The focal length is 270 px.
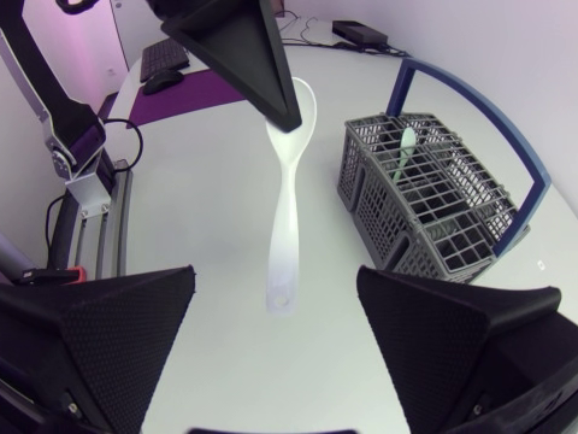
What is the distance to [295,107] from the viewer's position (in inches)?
4.95

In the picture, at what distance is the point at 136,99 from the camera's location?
2.018 feet

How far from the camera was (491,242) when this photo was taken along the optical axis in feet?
0.67

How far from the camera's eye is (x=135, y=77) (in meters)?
0.73

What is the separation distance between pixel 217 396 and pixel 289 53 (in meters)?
0.90

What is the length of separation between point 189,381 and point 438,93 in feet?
2.77

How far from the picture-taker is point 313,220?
373 mm

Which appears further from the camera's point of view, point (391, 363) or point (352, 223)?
point (352, 223)

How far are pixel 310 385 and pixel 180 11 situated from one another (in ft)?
1.02

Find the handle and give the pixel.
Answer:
[289, 198]

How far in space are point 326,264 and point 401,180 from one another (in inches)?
5.47

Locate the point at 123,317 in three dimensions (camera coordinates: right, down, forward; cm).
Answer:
(-4.0, 2.5, 5.5)

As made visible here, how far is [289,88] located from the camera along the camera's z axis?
12.0cm

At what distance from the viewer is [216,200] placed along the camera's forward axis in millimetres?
394

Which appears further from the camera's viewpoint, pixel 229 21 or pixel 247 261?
pixel 247 261

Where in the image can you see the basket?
(442, 198)

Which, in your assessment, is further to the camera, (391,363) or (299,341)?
(299,341)

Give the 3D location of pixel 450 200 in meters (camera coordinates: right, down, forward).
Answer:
(0.163, -0.014, 0.241)

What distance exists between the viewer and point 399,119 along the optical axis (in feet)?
1.04
